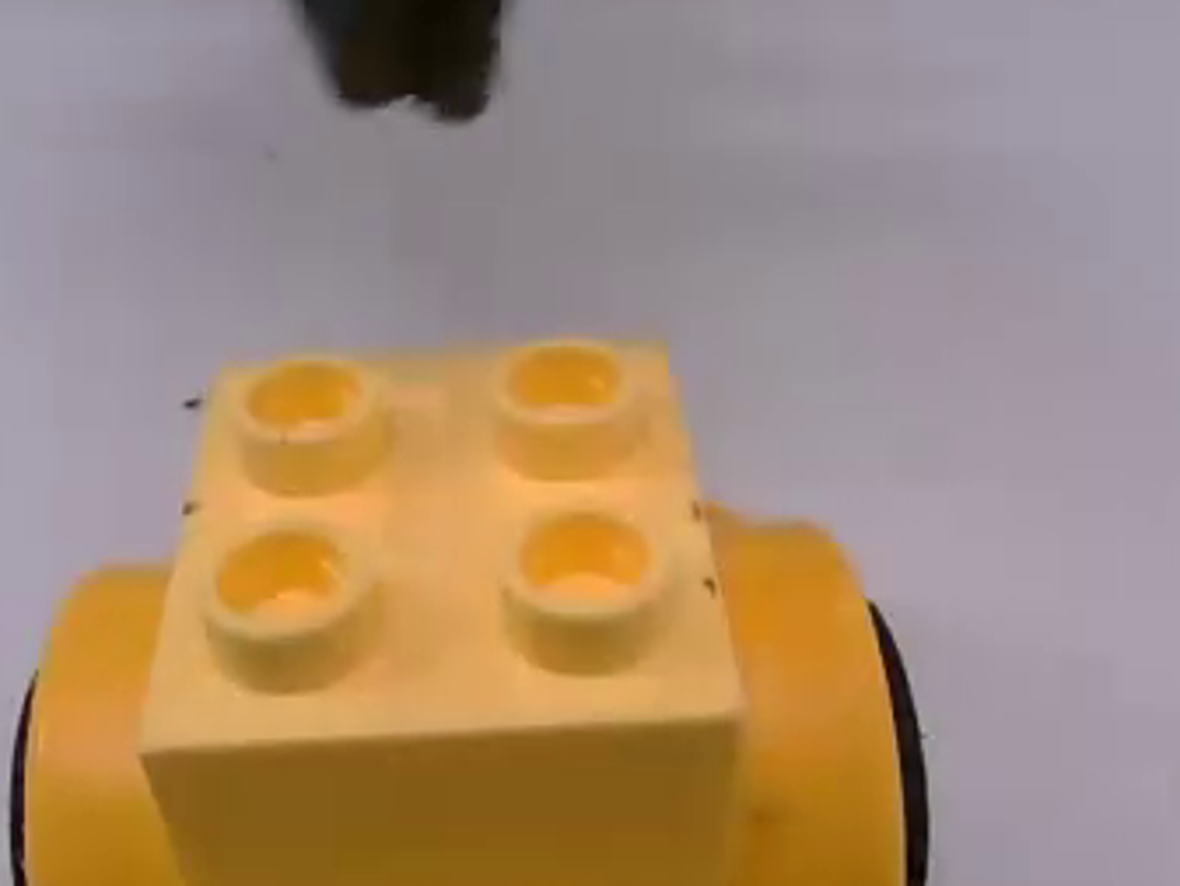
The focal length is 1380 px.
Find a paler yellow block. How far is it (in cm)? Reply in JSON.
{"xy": [449, 824], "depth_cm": 7.4}
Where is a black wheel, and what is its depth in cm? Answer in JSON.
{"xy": [912, 772], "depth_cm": 9.4}
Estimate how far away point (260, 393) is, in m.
0.086
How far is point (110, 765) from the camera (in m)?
0.084
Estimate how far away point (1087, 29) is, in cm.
19.8
